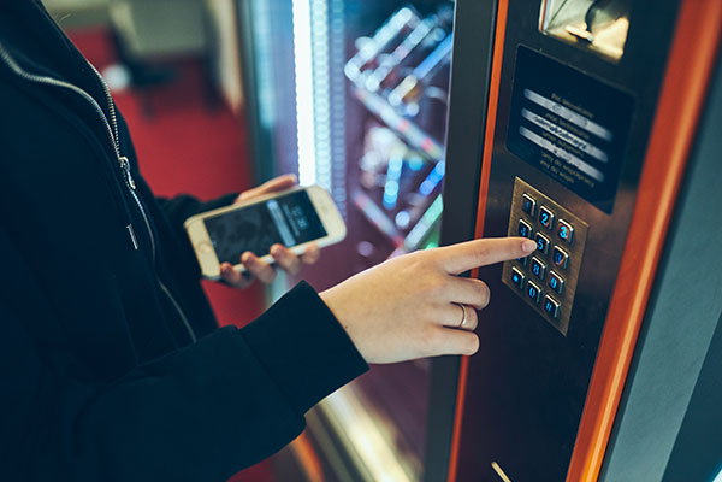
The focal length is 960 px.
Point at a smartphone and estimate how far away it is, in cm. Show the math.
Location: (264, 228)
Opposite edges: (191, 245), (337, 211)
Size in the image = √((337 − 191)² + (245 − 211)²) = 150 px
Physical size ≈ 14.0 cm
Distance from the camera = focal length × physical size / size in the image = 960 × 14.0 / 150 = 89.6 cm
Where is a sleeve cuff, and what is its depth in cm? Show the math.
Location: (303, 347)
Opposite edges: (273, 305), (335, 389)
Size in the image = √((335 − 273)² + (389 − 305)²) = 104 px
Physical size ≈ 6.7 cm
Distance from the camera = focal length × physical size / size in the image = 960 × 6.7 / 104 = 61.8 cm
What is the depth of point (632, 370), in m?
0.55
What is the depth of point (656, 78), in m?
0.48
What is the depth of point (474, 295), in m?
0.62
